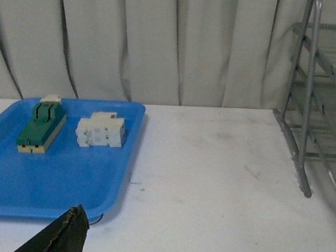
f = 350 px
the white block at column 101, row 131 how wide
3.2in
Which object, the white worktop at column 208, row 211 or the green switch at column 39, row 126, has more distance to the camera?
the green switch
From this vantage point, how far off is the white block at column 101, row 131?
23.4in
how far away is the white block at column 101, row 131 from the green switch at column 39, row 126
4.5in
